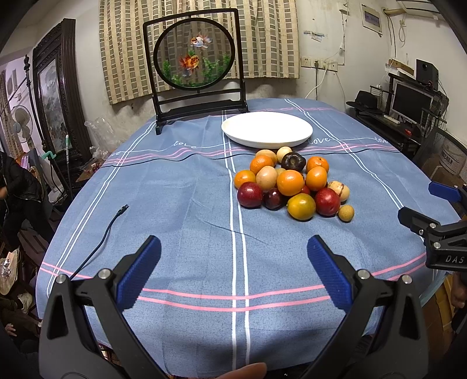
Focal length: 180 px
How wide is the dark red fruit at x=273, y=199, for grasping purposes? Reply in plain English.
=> Close to 3.1 cm.
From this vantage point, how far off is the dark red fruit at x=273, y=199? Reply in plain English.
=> The dark red fruit at x=273, y=199 sits about 26.1 cm away.
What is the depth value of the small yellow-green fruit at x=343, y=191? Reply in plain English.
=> Approximately 24.8 cm.
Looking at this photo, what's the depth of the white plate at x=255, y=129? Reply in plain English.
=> The camera is 51.7 cm from the white plate at x=255, y=129.
